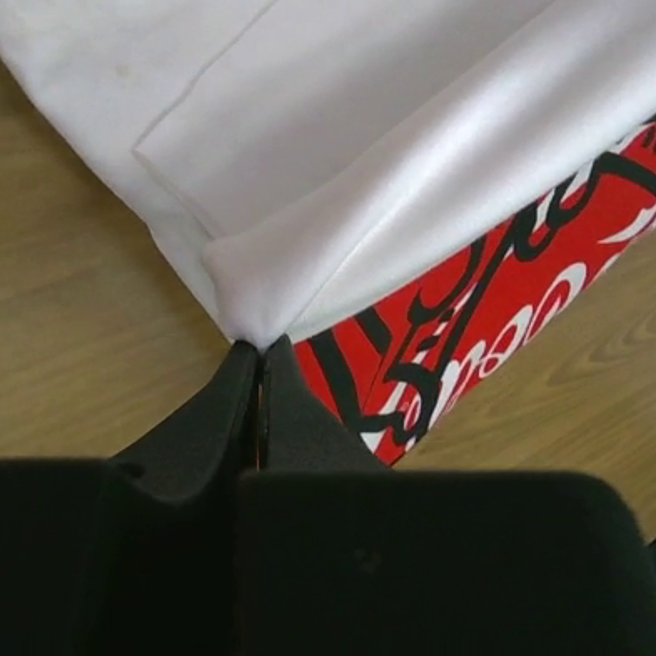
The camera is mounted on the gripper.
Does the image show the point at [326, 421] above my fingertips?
No
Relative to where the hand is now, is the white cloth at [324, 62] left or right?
Right
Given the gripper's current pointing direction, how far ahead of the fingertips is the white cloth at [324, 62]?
Roughly 12.3 cm
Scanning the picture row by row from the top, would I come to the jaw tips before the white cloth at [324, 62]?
No
